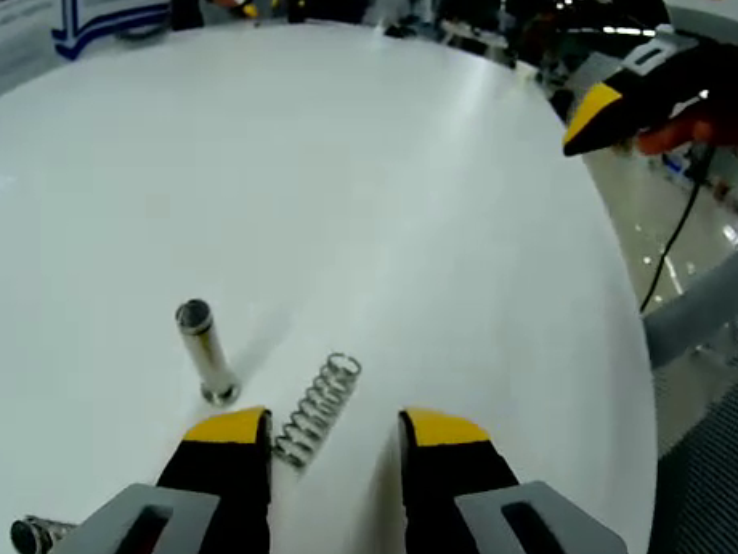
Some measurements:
Input: Please report the distance between the lens and pixel (336,138).
a) 311 millimetres
b) 182 millimetres
Output: a) 311 millimetres
Input: Please report the distance between the lens and the spring located at (320,410).
a) 263 millimetres
b) 129 millimetres
Output: b) 129 millimetres
Input: Please report the distance between the lens and the counter located at (340,180).
a) 259 millimetres
b) 178 millimetres
Output: a) 259 millimetres
Input: Please report the distance between the lens and pixel (355,268).
a) 30 millimetres
b) 56 millimetres
c) 105 millimetres
d) 197 millimetres
Output: d) 197 millimetres
Input: Please report the distance between the lens and pixel (313,52).
a) 619 millimetres
b) 354 millimetres
Output: a) 619 millimetres
Input: Please report the distance between the lens and pixel (618,326).
a) 209 millimetres
b) 679 millimetres
c) 459 millimetres
d) 310 millimetres
Output: a) 209 millimetres
Input: What's the depth of pixel (355,429) in this frame?
a) 287 millimetres
b) 62 millimetres
c) 133 millimetres
d) 618 millimetres
Output: c) 133 millimetres
